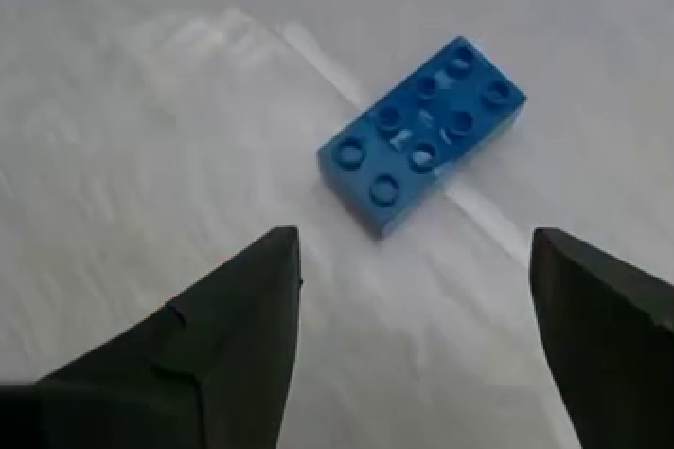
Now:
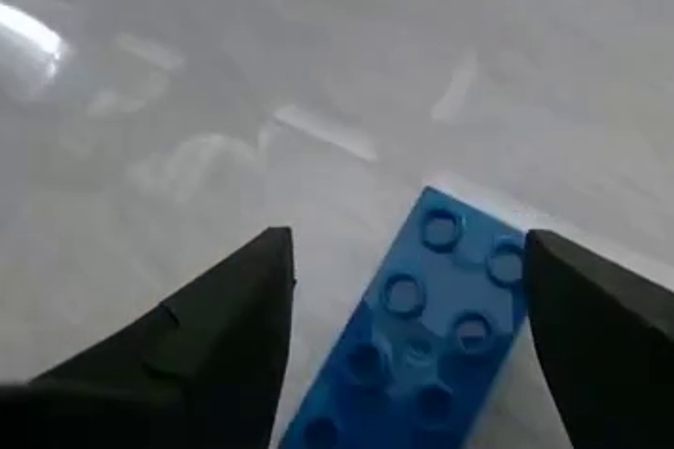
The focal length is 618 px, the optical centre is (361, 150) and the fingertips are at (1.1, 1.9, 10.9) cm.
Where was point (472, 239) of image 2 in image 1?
[479, 74]
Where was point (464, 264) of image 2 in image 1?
[469, 87]
